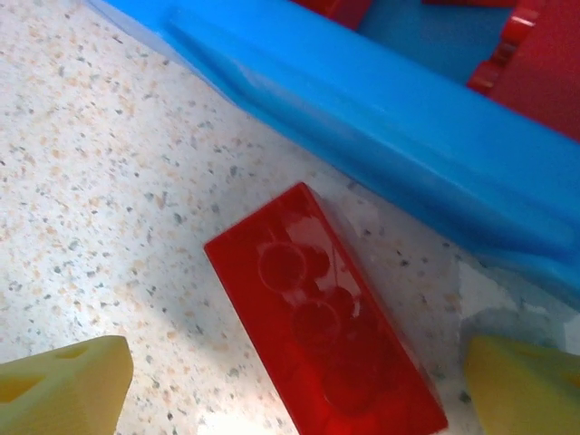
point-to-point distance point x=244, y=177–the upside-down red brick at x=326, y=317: 5.5 centimeters.
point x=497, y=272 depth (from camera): 9.4 centimeters.
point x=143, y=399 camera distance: 12.1 centimeters.
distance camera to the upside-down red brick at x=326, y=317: 8.4 centimeters.
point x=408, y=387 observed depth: 7.8 centimeters.
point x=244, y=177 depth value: 11.7 centimeters.
